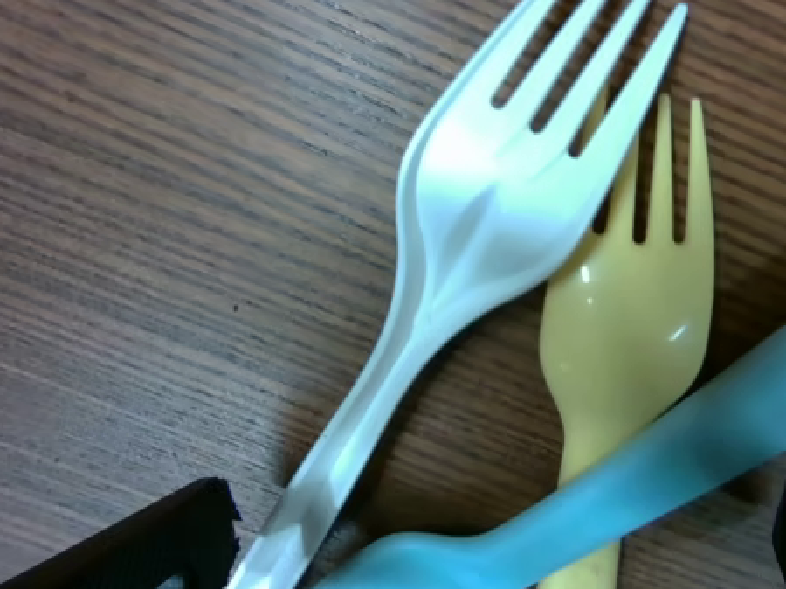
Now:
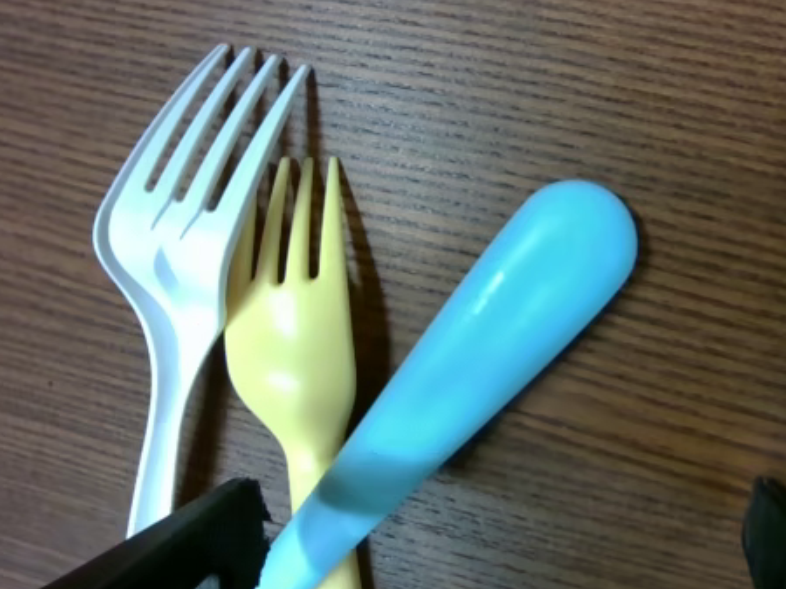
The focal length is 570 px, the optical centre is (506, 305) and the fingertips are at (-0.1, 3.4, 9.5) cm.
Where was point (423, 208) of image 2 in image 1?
out of view
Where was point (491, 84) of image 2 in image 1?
out of view
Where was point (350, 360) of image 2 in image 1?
[705, 342]
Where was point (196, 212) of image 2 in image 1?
[559, 153]
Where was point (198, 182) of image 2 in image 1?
[565, 113]
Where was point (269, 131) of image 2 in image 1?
[660, 63]
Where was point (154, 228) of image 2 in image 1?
[497, 158]
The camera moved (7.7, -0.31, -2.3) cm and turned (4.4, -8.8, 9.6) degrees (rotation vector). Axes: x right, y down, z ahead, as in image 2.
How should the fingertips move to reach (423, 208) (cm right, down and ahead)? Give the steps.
Same point in image 1: out of view, so can't triangulate
Depth by eye ~ 11.0 cm
Right of the camera = (x - centre x) * depth / focal length = (423 - 506) * 11.0 / 570 = -1.6 cm
Down from the camera = (y - centre y) * depth / focal length = (208 - 305) * 11.0 / 570 = -1.9 cm
From the fingertips = (right, down, depth) - fingertips = (-1.6, -1.9, 11.0) - (-0.1, 3.4, 9.5) = (-1.5, -5.3, 1.5) cm
Between the fingers? no
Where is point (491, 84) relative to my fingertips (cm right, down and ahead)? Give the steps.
Same point in image 1: out of view, so can't triangulate
Depth by eye ~ 10.5 cm
Right of the camera = (x - centre x) * depth / focal length = (491 - 506) * 10.5 / 570 = -0.3 cm
Down from the camera = (y - centre y) * depth / focal length = (84 - 305) * 10.5 / 570 = -4.1 cm
From the fingertips = (right, down, depth) - fingertips = (-0.3, -4.1, 10.5) - (-0.1, 3.4, 9.5) = (-0.2, -7.5, 1.0) cm
Between the fingers? no
